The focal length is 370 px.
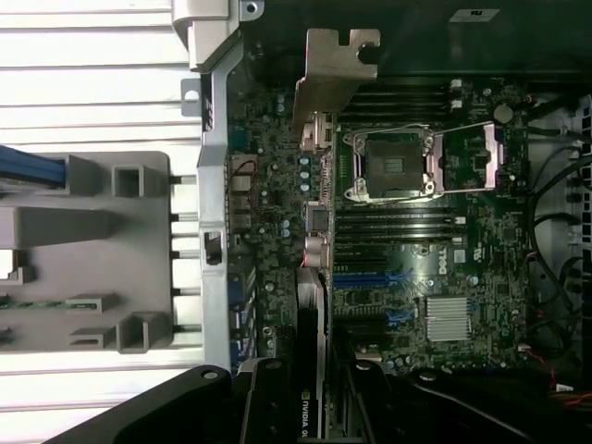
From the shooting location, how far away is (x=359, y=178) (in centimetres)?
36.8

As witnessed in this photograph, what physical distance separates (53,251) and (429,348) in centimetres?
40.5

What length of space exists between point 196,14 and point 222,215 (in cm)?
12.2

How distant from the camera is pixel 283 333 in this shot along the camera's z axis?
0.450ft

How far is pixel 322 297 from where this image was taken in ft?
0.45

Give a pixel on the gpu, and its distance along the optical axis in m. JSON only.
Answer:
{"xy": [311, 314], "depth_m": 0.138}

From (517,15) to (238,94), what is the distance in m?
0.21

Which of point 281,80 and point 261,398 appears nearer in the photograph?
point 261,398

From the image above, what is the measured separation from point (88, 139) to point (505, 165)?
43.8cm

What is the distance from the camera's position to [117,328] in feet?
1.13

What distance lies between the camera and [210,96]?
0.764ft

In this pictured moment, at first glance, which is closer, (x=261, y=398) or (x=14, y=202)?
(x=261, y=398)

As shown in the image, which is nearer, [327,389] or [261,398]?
[261,398]

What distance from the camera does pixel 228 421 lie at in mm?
96

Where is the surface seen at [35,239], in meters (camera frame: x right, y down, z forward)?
(-0.185, 0.009, 0.256)

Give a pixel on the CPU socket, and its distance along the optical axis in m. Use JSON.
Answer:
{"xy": [393, 162], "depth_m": 0.368}

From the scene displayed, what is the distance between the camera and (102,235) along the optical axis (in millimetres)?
369

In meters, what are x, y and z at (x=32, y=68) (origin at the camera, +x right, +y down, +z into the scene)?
(-0.277, -0.166, 0.381)

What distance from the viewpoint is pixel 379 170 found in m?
0.37
